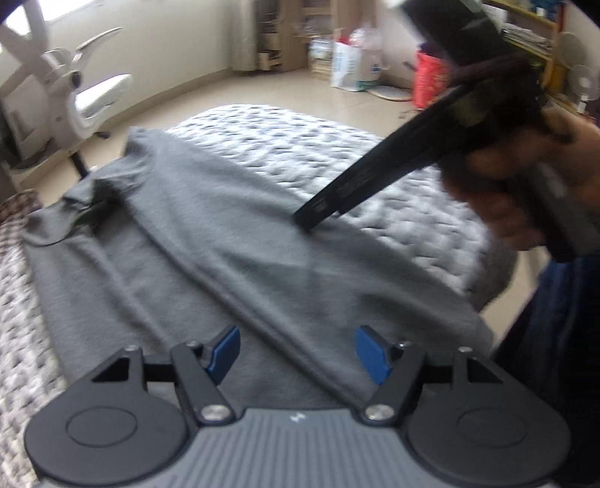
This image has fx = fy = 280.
Find the depth of the spot at pixel 241,356. Use a full sentence.
The spot at pixel 241,356 sits 6.8 in from the camera.
Which of the grey long-sleeved shirt at 233,240 and the white bag at 353,68 is at the front, depth-wise? Use a full sentence.
Comparing the grey long-sleeved shirt at 233,240 and the white bag at 353,68, the smaller distance from the camera belongs to the grey long-sleeved shirt.
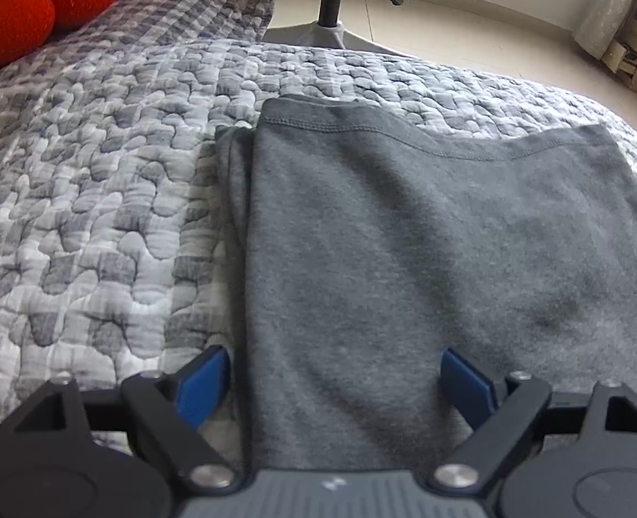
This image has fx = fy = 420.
Find the depth of the spot at pixel 535,30. Use a full sentence.
The spot at pixel 535,30 sits 73.6 in from the camera.
Which of the plain dark-grey knitted garment at 449,265 and the spot at pixel 68,171 is at the front, depth-wise? Use a full sentence.
Comparing the plain dark-grey knitted garment at 449,265 and the spot at pixel 68,171, the smaller distance from the camera belongs to the plain dark-grey knitted garment at 449,265.
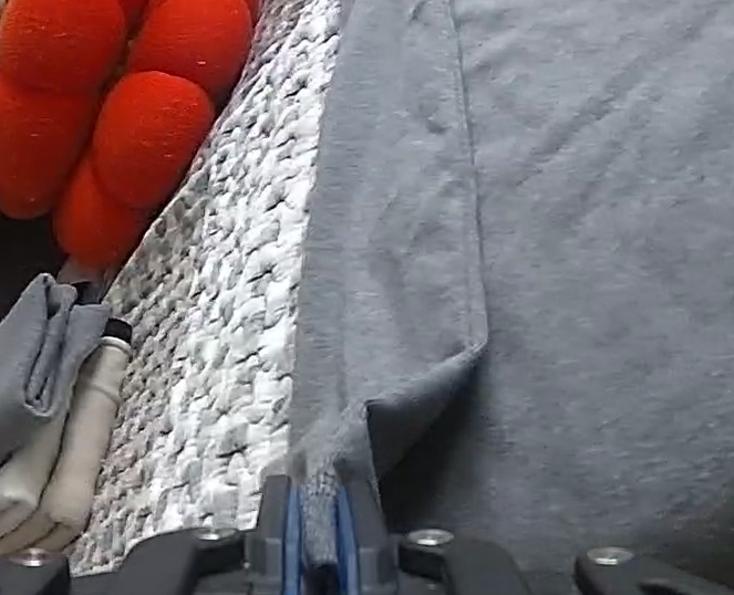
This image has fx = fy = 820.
Find the depth of the spot at pixel 494,410. Use a full sentence.
The spot at pixel 494,410 sits 8.6 in from the camera.
Which of the red bobble cushion at 114,83 and the spot at pixel 586,186 is at the front, depth-wise? Use a full sentence.
Comparing the red bobble cushion at 114,83 and the spot at pixel 586,186, the smaller distance from the camera belongs to the spot at pixel 586,186.
